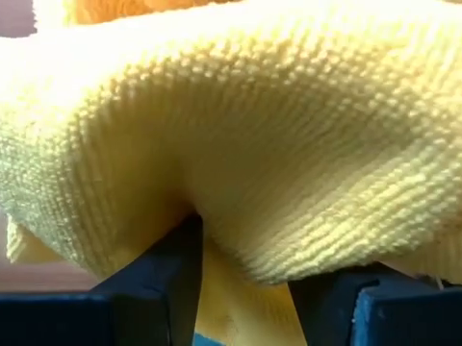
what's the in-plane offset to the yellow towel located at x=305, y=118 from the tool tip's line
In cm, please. I'd say 0.7 centimeters to the right and 4.4 centimeters up.
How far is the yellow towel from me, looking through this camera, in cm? Close to 6.3 centimeters.
